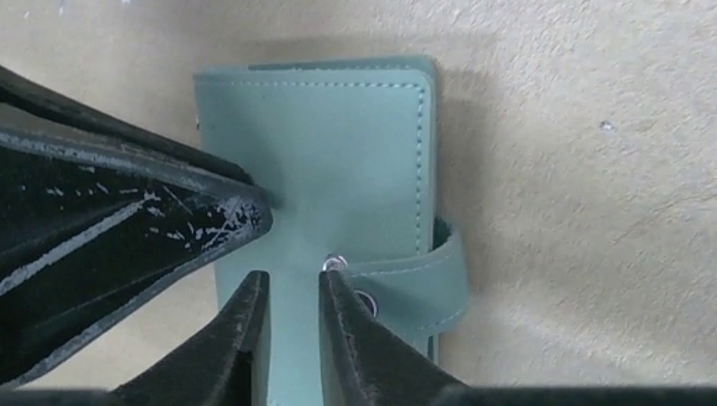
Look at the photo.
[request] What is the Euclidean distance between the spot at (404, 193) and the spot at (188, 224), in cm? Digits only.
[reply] 5.4
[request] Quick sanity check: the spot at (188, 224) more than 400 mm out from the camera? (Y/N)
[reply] N
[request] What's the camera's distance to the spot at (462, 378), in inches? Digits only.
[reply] 7.2
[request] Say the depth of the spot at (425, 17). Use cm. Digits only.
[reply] 15.8
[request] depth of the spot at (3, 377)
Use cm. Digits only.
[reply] 12.9
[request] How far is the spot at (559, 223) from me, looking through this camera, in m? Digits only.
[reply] 0.158
